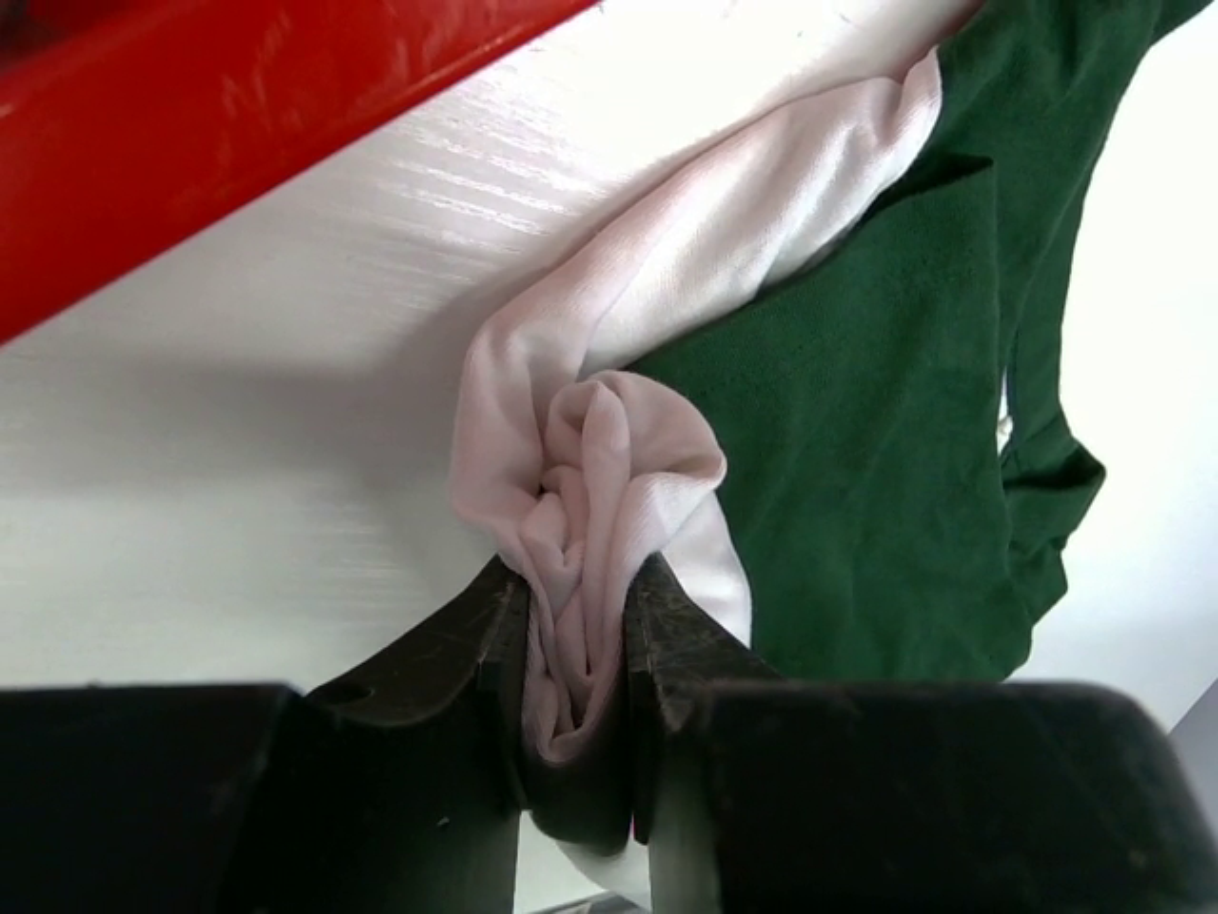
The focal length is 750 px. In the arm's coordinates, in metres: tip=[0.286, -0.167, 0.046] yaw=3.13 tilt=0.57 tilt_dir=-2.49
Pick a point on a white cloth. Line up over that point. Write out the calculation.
White cloth: pixel (594, 475)
Where the gripper would land: (517, 462)
Error right in the image ≈ -0.001 m
Error up in the image ≈ 0.022 m
Image right, in the arm's axes = (cos(yaw), sin(yaw)) = (cos(3.13), sin(3.13)) = (-1.000, 0.012)
Image up, in the arm's axes = (-sin(yaw), cos(yaw)) = (-0.012, -1.000)
Move = error right × image right + error up × image up = -0.001 × (-1.000, 0.012) + 0.022 × (-0.012, -1.000) = (0.001, -0.022) m
Target = tip + move = (0.286, -0.167) + (0.001, -0.022) = (0.287, -0.189) m
Length of the move = √(0.001² + (-0.022)²) = 0.022 m
Already lined up (within 0.02 m)? 0.022 ≥ 0.02, so no
